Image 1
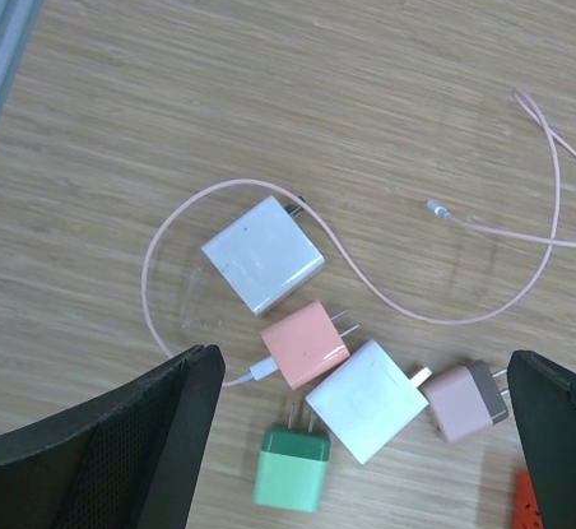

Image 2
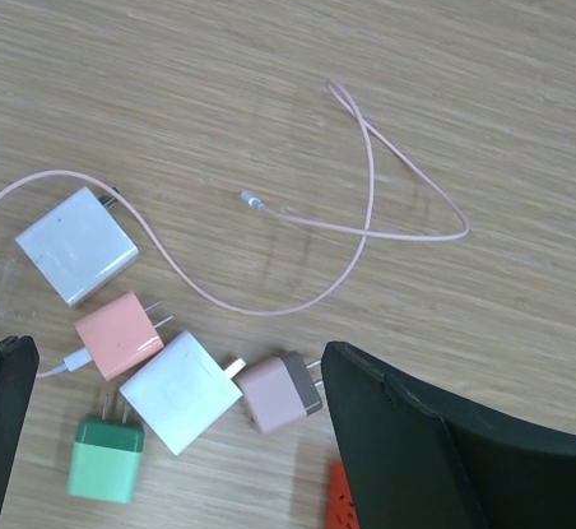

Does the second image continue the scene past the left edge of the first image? no
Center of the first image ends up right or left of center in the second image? left
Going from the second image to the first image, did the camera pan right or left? left
